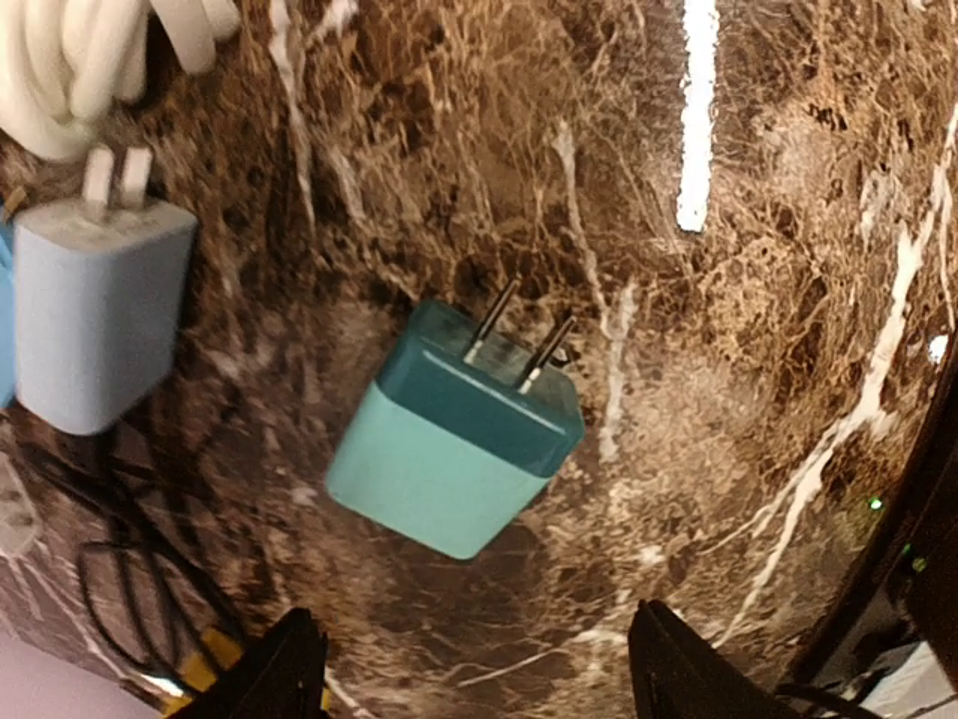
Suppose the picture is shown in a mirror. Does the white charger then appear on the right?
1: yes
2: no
1

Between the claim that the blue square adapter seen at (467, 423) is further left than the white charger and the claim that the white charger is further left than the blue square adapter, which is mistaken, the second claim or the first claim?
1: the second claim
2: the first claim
2

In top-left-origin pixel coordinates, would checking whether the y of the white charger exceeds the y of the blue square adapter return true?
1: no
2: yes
1

